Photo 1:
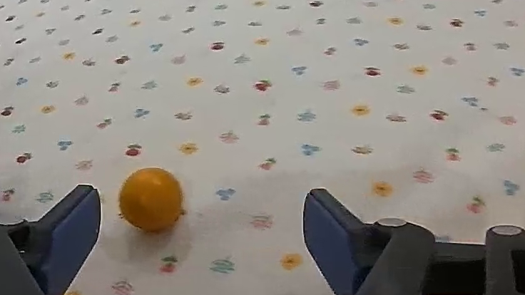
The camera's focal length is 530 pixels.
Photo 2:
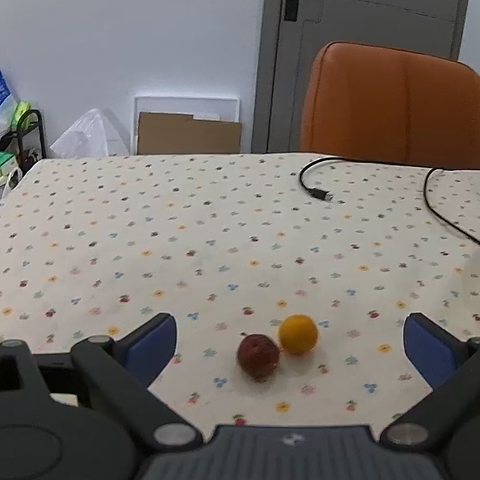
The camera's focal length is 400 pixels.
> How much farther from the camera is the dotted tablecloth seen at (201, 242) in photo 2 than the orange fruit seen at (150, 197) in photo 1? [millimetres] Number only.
139
